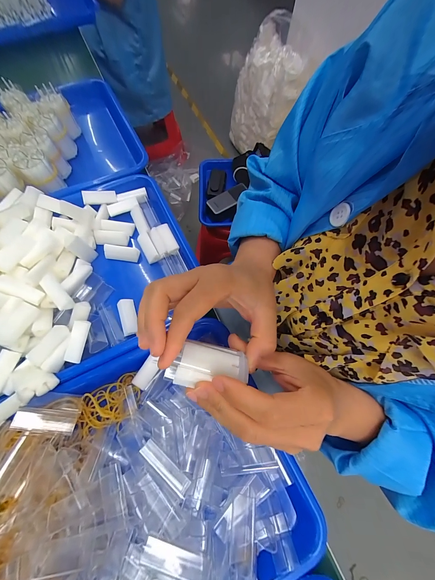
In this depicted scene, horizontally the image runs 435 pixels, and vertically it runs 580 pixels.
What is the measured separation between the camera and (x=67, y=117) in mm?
395

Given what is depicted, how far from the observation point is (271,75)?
1.03m

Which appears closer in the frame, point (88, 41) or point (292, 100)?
point (88, 41)

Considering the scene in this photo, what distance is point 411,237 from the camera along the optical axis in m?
0.17

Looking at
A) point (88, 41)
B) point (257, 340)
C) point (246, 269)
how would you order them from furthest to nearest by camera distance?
point (88, 41) → point (246, 269) → point (257, 340)

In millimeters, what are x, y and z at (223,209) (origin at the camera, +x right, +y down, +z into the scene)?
(16, -222, 654)

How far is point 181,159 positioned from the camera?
3.954 ft

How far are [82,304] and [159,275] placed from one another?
4.50 inches

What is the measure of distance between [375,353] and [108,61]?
49.52 inches

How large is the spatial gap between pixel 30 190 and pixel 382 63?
1.323ft

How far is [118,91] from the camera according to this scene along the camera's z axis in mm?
971

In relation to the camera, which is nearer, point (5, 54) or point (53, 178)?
point (53, 178)

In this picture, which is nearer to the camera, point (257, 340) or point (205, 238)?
point (257, 340)

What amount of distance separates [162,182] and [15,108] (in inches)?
33.41

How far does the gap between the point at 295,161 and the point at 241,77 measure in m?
1.21

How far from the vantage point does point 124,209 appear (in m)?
0.36

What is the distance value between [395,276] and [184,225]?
46.78 inches

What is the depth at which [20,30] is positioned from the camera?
54.1 cm

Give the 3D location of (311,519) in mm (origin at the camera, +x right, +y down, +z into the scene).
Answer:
(91, 222, 229)

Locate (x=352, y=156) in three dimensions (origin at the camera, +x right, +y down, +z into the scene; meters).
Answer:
(0.102, -0.101, 0.179)

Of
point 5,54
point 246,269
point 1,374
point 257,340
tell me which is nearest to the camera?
point 257,340

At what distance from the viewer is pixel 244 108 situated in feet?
4.05

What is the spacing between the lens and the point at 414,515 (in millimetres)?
224
